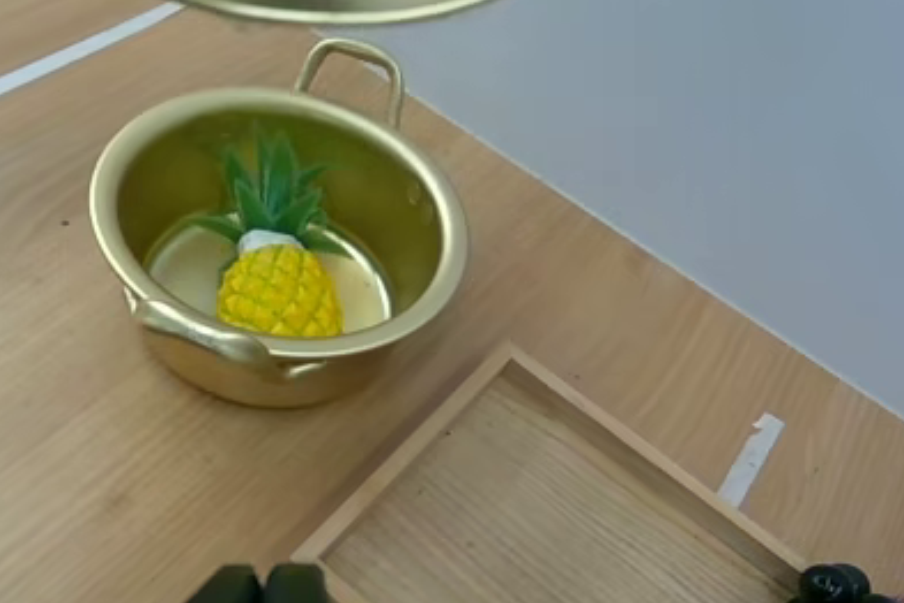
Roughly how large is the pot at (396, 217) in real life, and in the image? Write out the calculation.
Real size ≈ 15.8 cm
Edge pixels: (220, 90), (352, 387)
Apparent size = √((352 - 220)² + (387 - 90)²) = 325 px
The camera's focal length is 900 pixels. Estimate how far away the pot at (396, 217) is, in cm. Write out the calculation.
Depth = focal length × real size / apparent size = 900 × 15.8 / 325 = 43.8 cm
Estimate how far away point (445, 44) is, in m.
0.54
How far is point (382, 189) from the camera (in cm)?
44.7
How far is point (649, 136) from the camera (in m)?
0.49
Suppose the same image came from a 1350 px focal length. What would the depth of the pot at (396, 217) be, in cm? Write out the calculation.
Depth = focal length × real size / apparent size = 1350 × 15.8 / 325 = 65.6 cm
